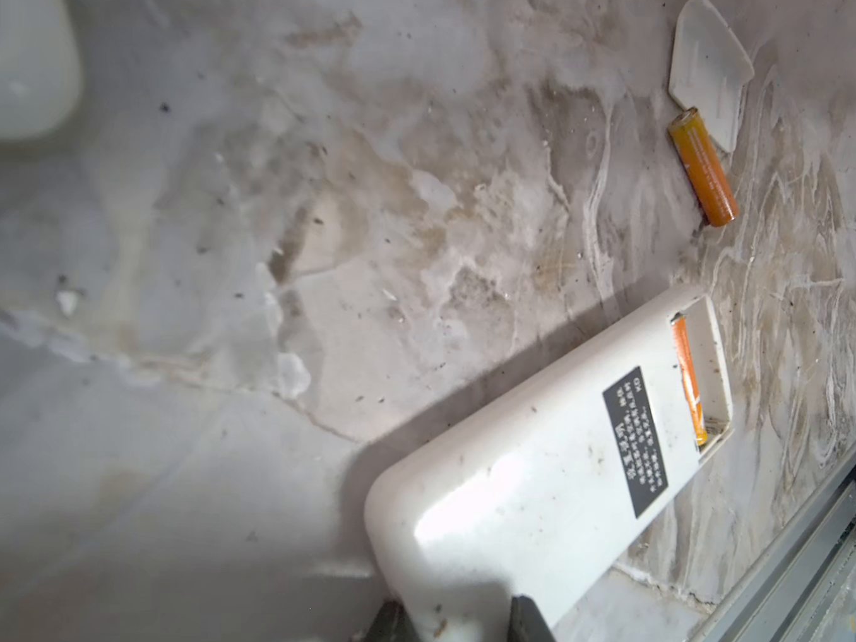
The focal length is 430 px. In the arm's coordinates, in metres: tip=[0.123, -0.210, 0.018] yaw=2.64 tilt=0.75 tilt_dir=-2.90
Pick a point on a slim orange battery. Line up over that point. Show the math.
Slim orange battery: at (688, 132)
Where the gripper would land: (451, 632)
Offset right in the picture ≈ 0.106 m
Offset up in the picture ≈ 0.138 m
Picture right, in the arm's axes = (cos(yaw), sin(yaw)) = (cos(2.64), sin(2.64)) = (-0.877, 0.481)
Picture up, in the arm's axes = (-sin(yaw), cos(yaw)) = (-0.481, -0.877)
Move = offset right × picture right + offset up × picture up = 0.106 × (-0.877, 0.481) + 0.138 × (-0.481, -0.877) = (-0.159, -0.070) m
Target = tip + move = (0.123, -0.210) + (-0.159, -0.070) = (-0.036, -0.280) m
Distance to move = √((-0.159)² + (-0.070)²) = 0.174 m
Lined up before the move (within 0.02 m)? 0.174 ≥ 0.02, so no
